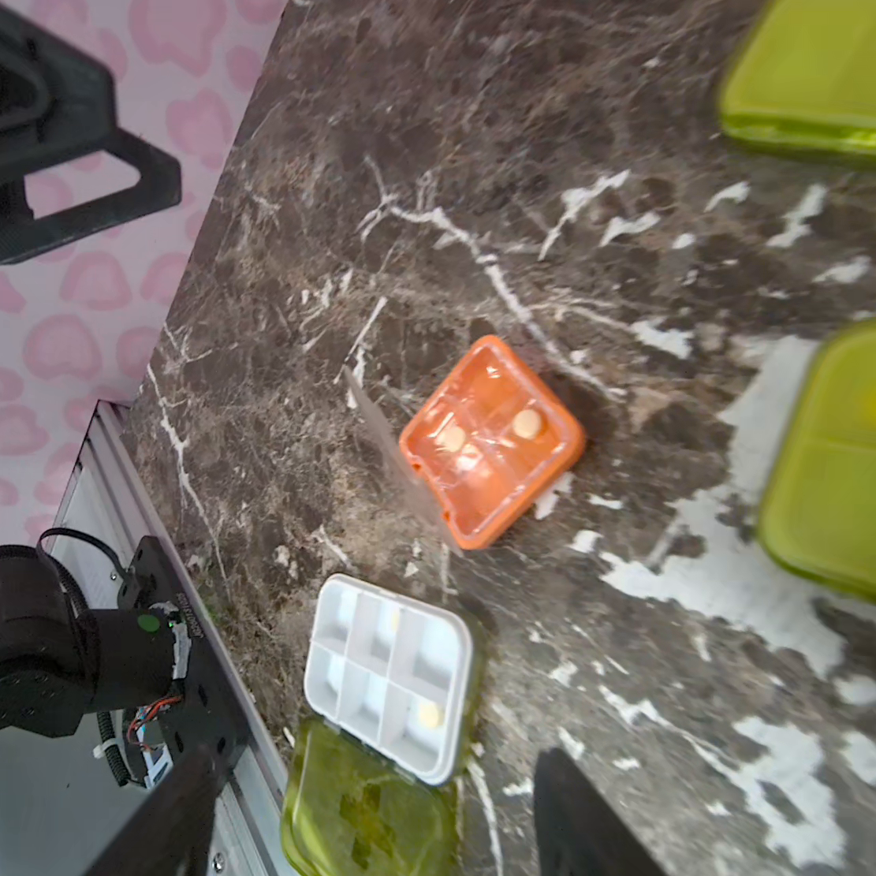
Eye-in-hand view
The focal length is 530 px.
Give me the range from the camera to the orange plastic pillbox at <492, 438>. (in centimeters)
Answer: 22.7 centimeters.
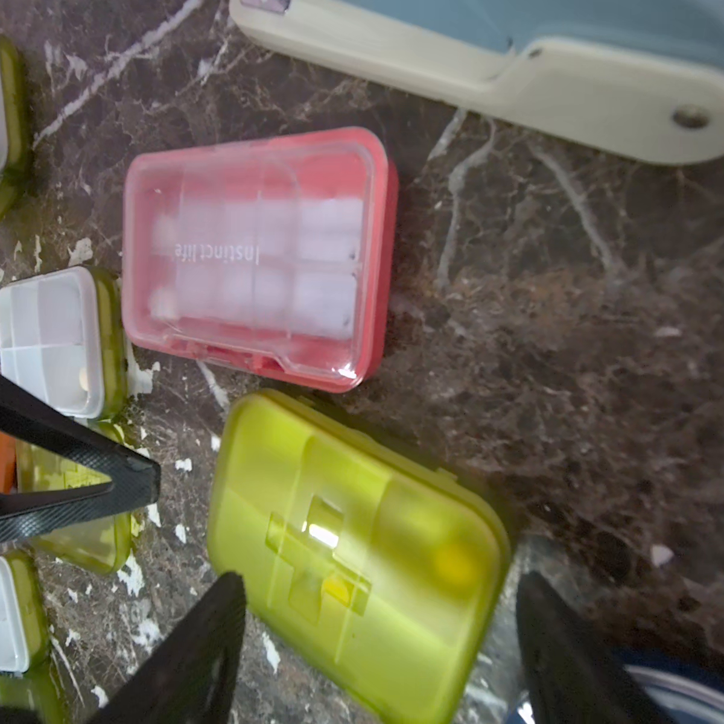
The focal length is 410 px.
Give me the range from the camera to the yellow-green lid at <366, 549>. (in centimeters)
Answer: 11.3 centimeters.
